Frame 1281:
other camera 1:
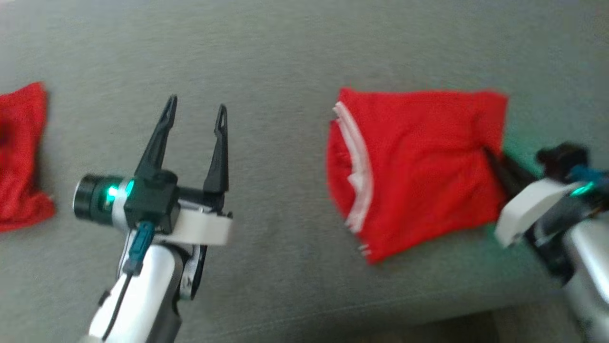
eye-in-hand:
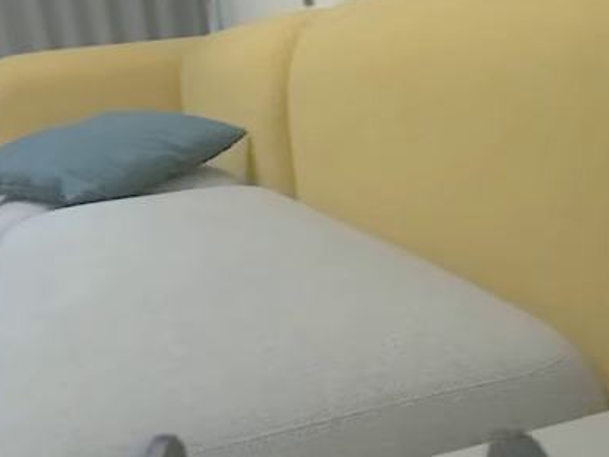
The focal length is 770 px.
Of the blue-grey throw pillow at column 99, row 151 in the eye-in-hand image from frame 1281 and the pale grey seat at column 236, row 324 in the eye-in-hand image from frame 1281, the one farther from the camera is the blue-grey throw pillow.
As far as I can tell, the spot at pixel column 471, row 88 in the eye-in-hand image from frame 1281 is 901 millimeters from the camera.
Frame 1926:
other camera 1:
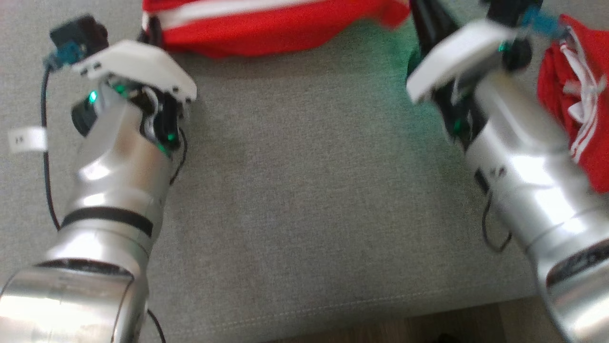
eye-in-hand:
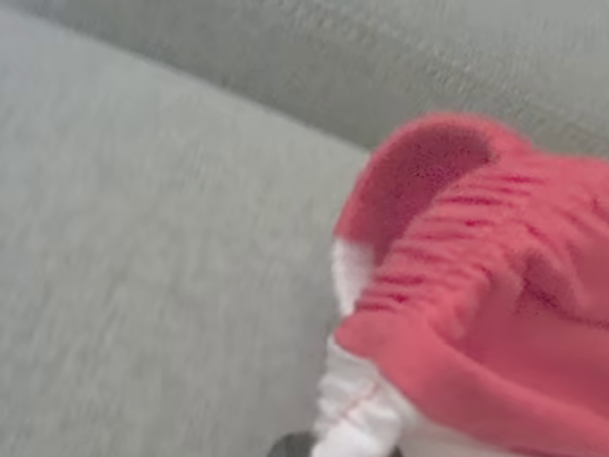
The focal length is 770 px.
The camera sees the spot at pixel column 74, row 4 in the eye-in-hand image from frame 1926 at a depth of 362 millimeters.
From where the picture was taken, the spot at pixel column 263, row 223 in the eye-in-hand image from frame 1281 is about 1156 millimeters away.
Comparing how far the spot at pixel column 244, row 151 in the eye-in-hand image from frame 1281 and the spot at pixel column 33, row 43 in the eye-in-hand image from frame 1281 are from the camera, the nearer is the spot at pixel column 244, row 151 in the eye-in-hand image from frame 1281.
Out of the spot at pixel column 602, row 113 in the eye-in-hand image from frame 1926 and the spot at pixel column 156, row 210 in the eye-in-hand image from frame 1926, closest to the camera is the spot at pixel column 156, row 210 in the eye-in-hand image from frame 1926.
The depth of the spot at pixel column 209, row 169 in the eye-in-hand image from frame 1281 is 1966 millimeters.
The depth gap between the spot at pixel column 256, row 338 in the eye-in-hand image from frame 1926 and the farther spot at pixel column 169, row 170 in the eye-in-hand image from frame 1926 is 31 millimeters.
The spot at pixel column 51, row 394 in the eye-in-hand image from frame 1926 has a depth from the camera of 130 millimeters.
